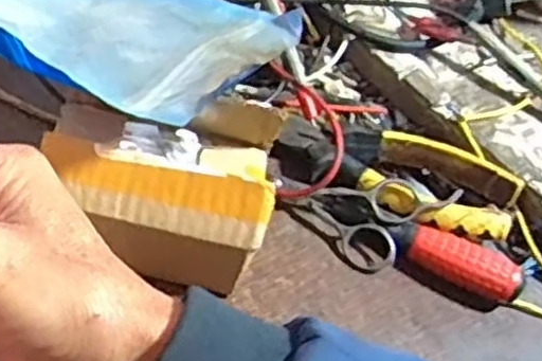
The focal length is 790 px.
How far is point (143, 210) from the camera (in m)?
0.359
